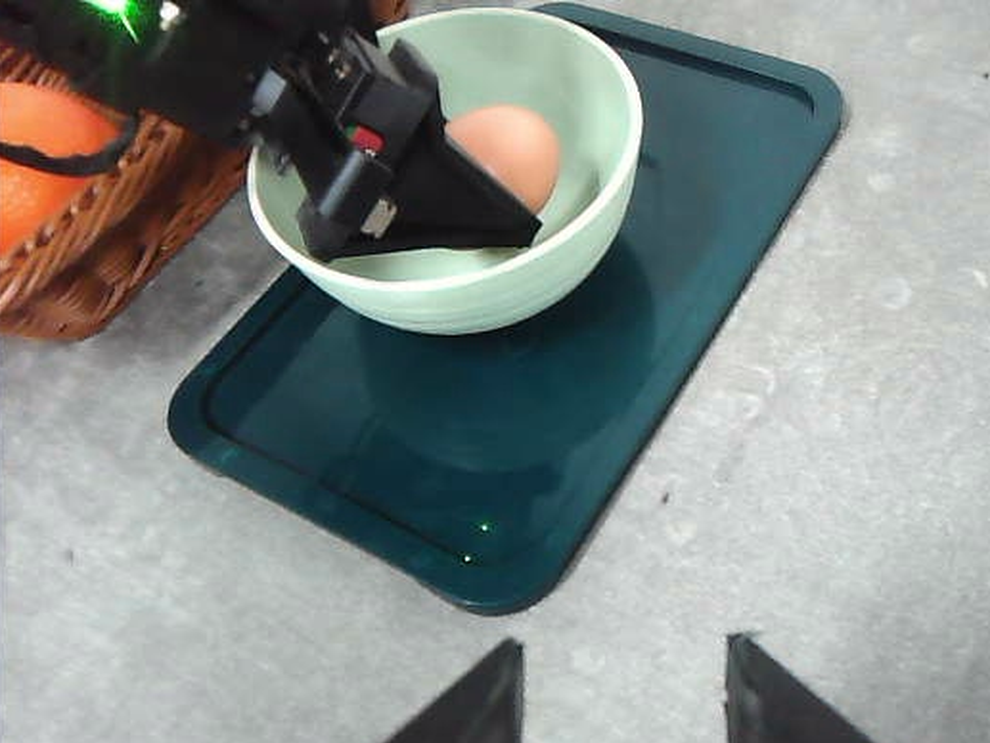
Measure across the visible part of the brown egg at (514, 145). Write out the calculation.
Real size ≈ 3.6 cm
Edges: (475, 109), (554, 181)
Size in pixels = sqrt((554 - 475)^2 + (181 - 109)^2) = 107 px
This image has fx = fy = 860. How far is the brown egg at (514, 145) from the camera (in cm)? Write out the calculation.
Depth = focal length * real size / size in pixels = 860 * 3.6 / 107 = 28.9 cm
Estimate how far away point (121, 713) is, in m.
0.27
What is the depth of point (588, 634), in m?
0.27
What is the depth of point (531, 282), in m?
0.27
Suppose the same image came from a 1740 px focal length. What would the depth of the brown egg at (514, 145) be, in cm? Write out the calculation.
Depth = focal length * real size / size in pixels = 1740 * 3.6 / 107 = 58.5 cm
